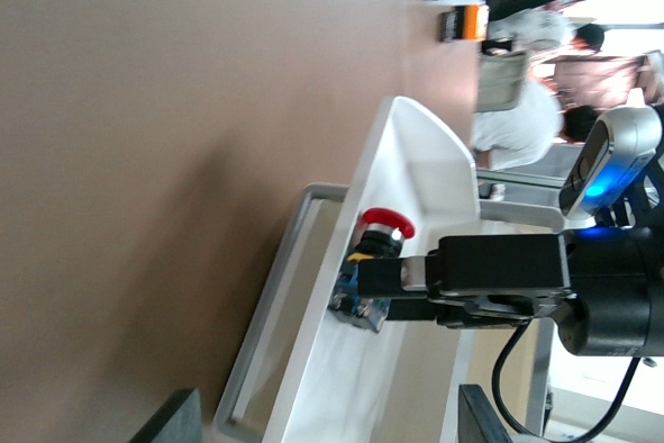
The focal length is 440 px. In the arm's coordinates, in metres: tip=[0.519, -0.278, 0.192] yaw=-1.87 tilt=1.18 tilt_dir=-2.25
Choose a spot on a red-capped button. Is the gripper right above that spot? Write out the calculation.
Red-capped button: pixel (376, 215)
Where the gripper would land: (5, 288)
Offset right in the image ≈ 0.165 m
Offset up in the image ≈ 0.002 m
Image right, in the arm's axes = (cos(yaw), sin(yaw)) = (cos(-1.87), sin(-1.87)) = (-0.295, -0.956)
Image up, in the arm's axes = (-sin(yaw), cos(yaw)) = (0.956, -0.295)
Move = offset right * image right + offset up * image up = 0.165 * (-0.295, -0.956) + 0.002 * (0.956, -0.295) = (-0.047, -0.158) m
Goal = tip + move = (0.519, -0.278) + (-0.047, -0.158) = (0.472, -0.436) m
Length of the move = sqrt((-0.047)^2 + (-0.158)^2) = 0.165 m
Lined up (within 0.02 m)? 0.165 >= 0.02, so no
